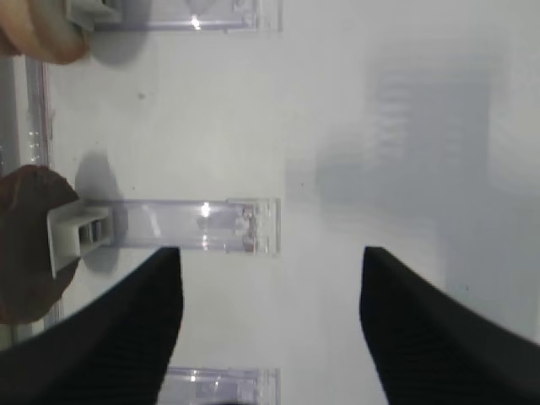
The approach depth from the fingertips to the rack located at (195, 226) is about 16.1cm.
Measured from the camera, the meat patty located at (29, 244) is 24.3cm away.
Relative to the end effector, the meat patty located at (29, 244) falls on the left.
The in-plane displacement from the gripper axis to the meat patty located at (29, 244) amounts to 14.1cm to the left and 5.1cm down.
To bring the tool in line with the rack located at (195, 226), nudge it left.
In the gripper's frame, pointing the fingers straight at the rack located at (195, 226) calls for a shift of 5.4cm to the left and 6.5cm down.
